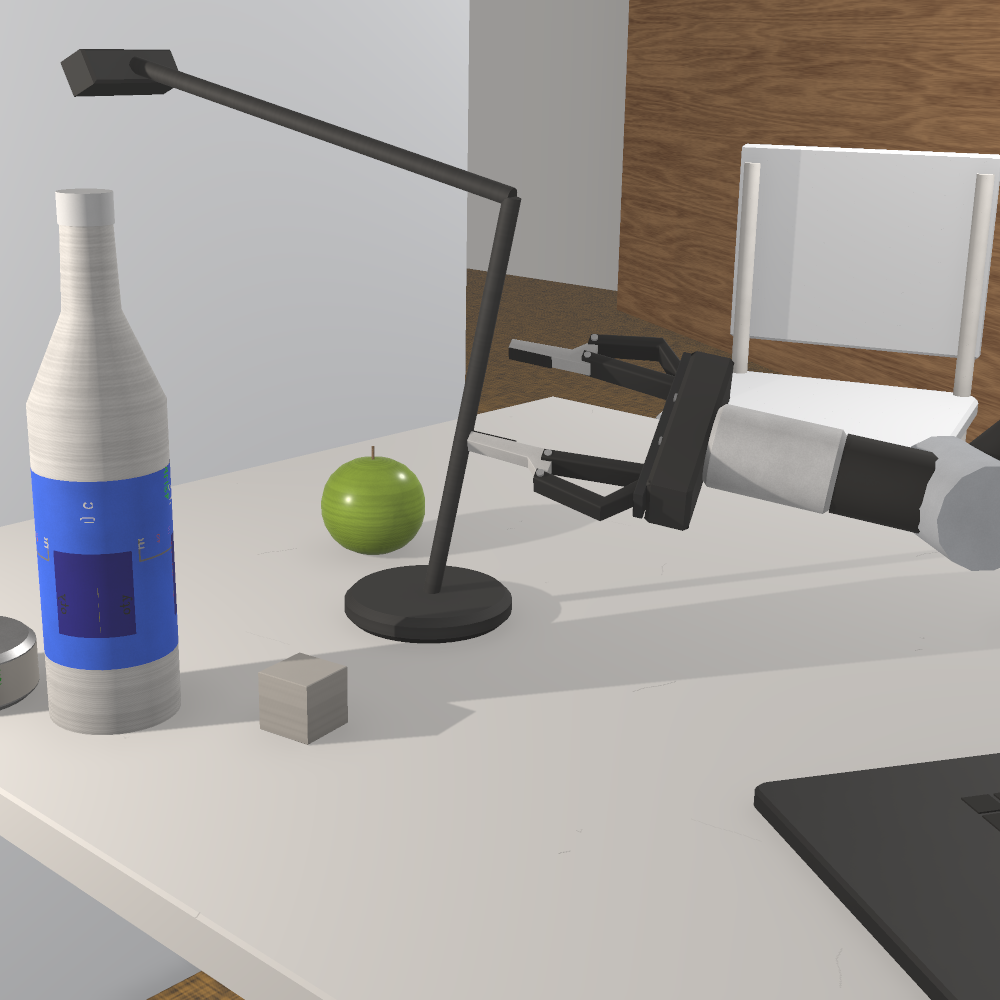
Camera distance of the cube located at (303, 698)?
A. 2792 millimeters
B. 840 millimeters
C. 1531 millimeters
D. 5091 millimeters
B
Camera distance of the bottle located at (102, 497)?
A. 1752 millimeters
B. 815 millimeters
B
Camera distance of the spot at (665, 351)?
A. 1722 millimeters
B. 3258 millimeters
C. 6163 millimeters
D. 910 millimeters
D
